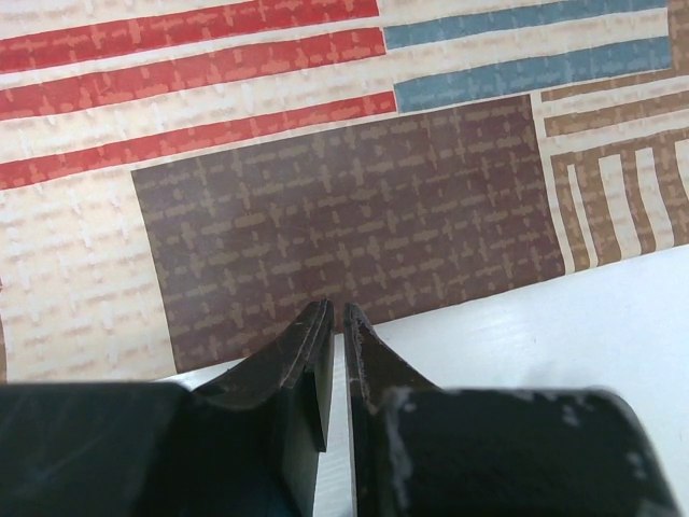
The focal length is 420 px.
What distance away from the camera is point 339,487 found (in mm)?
197

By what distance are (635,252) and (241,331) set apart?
0.640 feet

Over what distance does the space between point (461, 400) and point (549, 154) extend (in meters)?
0.196

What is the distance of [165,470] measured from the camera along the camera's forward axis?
0.111 ft

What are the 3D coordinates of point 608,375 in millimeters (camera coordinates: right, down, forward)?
(141, 52, 212)

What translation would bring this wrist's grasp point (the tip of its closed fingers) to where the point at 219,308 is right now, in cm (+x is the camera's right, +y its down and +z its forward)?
(-4.4, -0.1, 2.7)

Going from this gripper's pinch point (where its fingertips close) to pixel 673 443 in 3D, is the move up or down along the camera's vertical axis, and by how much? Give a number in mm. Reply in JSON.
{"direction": "down", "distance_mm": 75}

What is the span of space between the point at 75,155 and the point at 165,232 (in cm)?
4.4

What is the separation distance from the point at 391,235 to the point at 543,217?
0.075 m

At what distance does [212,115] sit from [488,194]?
124 mm

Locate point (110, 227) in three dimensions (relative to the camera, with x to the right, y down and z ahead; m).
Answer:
(-0.090, -0.018, 0.169)

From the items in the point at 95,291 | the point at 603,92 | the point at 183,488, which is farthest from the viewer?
the point at 603,92

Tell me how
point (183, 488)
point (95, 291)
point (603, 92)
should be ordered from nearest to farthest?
point (183, 488) → point (95, 291) → point (603, 92)

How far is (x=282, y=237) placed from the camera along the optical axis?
0.588ft

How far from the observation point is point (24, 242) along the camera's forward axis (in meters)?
0.165

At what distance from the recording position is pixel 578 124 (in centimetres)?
19.4

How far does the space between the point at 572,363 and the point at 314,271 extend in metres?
0.138

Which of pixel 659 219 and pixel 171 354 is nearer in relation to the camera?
pixel 171 354

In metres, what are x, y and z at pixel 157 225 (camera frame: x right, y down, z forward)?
(-0.072, -0.019, 0.172)

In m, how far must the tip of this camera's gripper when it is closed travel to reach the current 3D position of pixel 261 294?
0.040

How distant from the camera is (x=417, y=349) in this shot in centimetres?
19.3

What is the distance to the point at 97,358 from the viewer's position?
0.171 metres

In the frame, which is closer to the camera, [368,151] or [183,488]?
[183,488]

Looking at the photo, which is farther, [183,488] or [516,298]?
[516,298]

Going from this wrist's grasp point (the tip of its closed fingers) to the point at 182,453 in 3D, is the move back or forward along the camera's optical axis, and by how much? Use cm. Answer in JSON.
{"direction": "back", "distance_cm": 11.2}

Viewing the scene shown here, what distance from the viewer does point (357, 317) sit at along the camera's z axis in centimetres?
12.5

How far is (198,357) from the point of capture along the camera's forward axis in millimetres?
176
